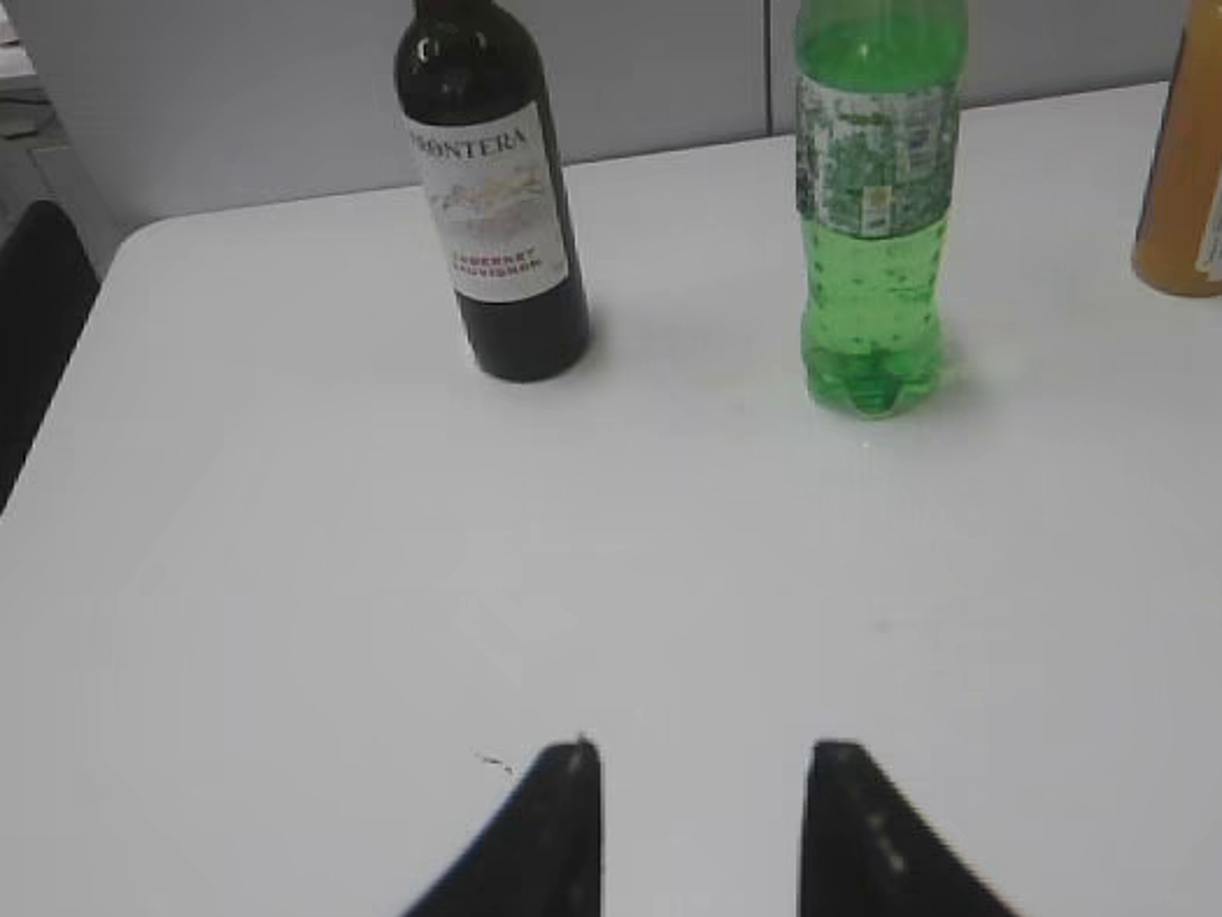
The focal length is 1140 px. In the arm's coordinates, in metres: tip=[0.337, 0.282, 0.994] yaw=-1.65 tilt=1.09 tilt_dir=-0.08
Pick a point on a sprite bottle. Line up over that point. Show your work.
Sprite bottle: pixel (881, 59)
Going straight down, the gripper lands: below the picture
Gap right in the picture ≈ 0.066 m
Gap up in the picture ≈ 0.337 m
Picture right, in the arm's axes = (cos(yaw), sin(yaw)) = (cos(-1.65), sin(-1.65)) = (-0.079, -0.997)
Picture up, in the arm's axes = (-sin(yaw), cos(yaw)) = (0.997, -0.079)
Move = gap right × picture right + gap up × picture up = 0.066 × (-0.079, -0.997) + 0.337 × (0.997, -0.079) = (0.331, -0.092) m
Goal = tip + move = (0.337, 0.282) + (0.331, -0.092) = (0.668, 0.190) m
Length of the move = √(0.331² + (-0.092)²) = 0.344 m
Lined up already (within 0.02 m)? 0.344 ≥ 0.02, so no
